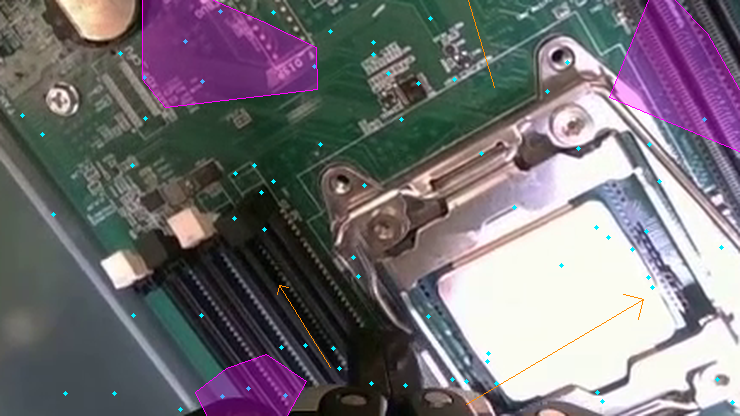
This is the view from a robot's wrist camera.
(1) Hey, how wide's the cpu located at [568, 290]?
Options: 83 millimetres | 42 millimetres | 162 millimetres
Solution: 42 millimetres
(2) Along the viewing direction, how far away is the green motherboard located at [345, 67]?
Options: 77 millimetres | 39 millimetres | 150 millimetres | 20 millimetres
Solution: 150 millimetres
